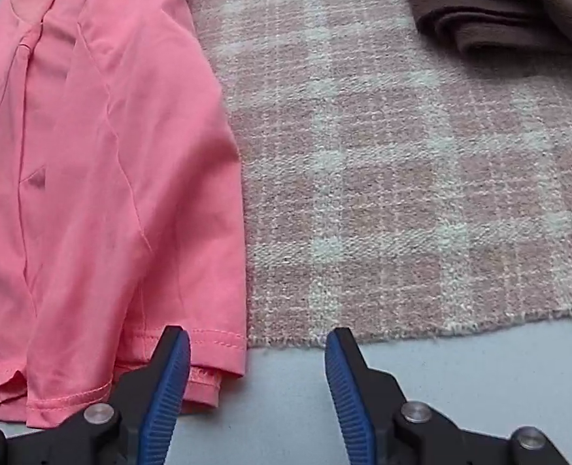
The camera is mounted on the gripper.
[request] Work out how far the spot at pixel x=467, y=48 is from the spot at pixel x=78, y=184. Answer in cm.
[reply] About 19.7 cm apart.
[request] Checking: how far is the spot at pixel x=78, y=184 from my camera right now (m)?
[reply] 0.181 m from the camera.
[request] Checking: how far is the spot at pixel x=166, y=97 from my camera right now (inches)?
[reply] The camera is 6.7 in from the spot at pixel x=166, y=97.
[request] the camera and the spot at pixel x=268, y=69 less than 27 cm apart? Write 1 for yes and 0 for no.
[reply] 1
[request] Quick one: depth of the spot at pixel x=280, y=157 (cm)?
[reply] I'd say 17.0 cm.
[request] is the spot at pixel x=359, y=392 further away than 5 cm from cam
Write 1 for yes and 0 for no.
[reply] 1
